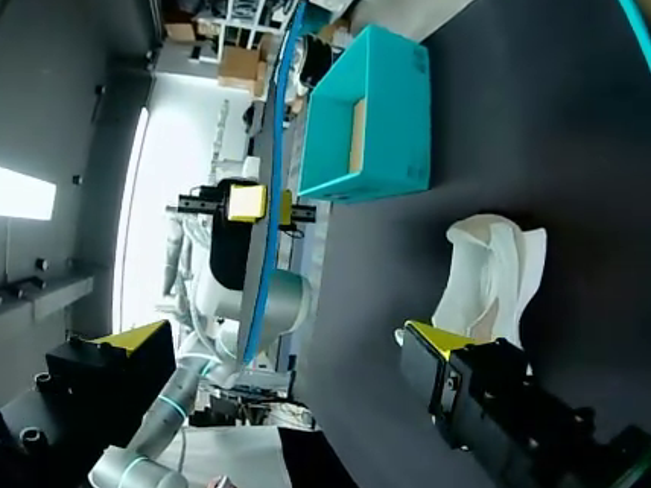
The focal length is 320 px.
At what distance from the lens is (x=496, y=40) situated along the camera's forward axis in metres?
0.37

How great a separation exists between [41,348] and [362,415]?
15.694ft

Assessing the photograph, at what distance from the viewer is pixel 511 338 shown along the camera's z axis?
0.994 ft

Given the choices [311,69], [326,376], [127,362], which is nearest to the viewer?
[127,362]

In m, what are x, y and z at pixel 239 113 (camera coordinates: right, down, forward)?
(-1.252, -1.930, 4.325)

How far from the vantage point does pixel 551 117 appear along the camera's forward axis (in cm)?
29.8

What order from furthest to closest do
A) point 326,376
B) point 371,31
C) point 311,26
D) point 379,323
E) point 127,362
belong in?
point 311,26 > point 326,376 > point 379,323 > point 371,31 > point 127,362

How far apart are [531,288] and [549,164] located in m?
0.14

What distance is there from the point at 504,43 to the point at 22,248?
168.31 inches

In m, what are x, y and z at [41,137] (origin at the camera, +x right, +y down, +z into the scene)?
(-3.289, -1.163, 2.474)

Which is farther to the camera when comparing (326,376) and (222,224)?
(326,376)

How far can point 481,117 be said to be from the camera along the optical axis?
41.9 centimetres

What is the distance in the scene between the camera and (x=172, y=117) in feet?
13.76

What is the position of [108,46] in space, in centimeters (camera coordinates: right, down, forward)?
(-326.1, -297.5, 334.0)

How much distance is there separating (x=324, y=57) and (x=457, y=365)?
175.5 cm

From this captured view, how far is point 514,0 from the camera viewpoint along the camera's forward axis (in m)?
0.31

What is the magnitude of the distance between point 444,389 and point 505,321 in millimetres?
257

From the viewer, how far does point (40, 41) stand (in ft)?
5.83

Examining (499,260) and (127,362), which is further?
(499,260)

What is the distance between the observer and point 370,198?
2.400ft

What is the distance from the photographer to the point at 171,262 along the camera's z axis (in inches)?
62.88

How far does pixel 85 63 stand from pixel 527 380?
16.427ft

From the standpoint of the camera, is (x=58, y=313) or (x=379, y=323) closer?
(x=379, y=323)
